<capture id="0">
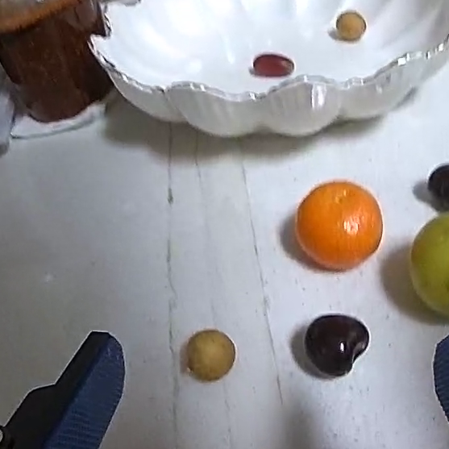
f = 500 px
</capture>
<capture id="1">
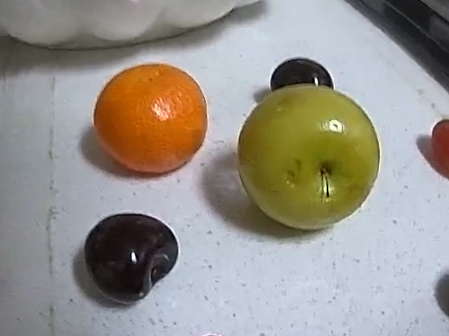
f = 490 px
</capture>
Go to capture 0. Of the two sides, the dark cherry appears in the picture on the right.
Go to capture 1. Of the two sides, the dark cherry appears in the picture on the left.
